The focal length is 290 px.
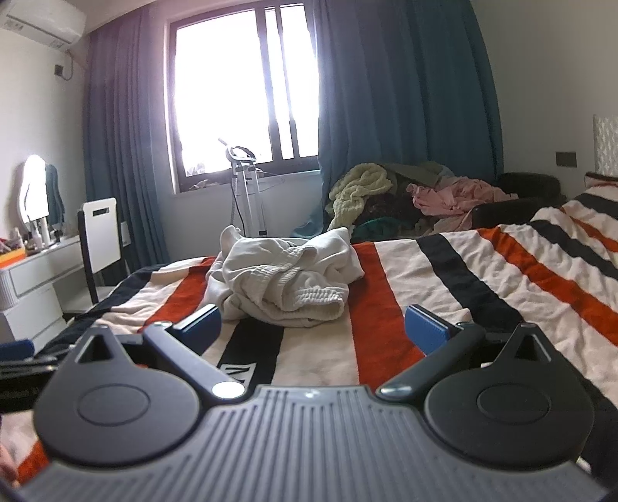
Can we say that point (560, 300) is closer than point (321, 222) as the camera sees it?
Yes

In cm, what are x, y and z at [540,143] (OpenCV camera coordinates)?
(142.2, -62.1, 133.2)

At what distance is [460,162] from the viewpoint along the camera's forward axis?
70.09 inches

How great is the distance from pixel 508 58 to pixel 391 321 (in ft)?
6.74

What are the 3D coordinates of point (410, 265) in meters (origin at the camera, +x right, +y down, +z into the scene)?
(0.222, 0.055, 0.644)

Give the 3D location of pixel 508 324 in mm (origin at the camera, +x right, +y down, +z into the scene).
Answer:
(304, 130, 367)

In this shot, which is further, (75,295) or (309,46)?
(309,46)

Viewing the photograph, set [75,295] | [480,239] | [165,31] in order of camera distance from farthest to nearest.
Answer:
[165,31] > [75,295] > [480,239]

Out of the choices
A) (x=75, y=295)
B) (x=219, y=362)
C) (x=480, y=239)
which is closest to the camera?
(x=219, y=362)

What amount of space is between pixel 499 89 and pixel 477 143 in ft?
1.60

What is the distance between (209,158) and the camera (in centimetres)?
191.6

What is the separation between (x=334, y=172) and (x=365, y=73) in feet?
2.29

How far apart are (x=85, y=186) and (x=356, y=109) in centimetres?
203.5

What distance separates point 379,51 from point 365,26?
0.22 m

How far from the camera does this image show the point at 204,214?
1.86 m

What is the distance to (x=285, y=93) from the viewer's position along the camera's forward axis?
1.81 meters

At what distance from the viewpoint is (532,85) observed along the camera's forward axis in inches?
48.34

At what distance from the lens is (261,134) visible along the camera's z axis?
1.90 m

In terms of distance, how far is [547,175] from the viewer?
1.30m

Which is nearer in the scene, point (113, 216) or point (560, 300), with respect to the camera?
point (560, 300)

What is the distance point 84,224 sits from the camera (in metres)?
1.05

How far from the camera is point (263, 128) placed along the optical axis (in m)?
1.89

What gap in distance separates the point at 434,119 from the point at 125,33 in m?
2.43
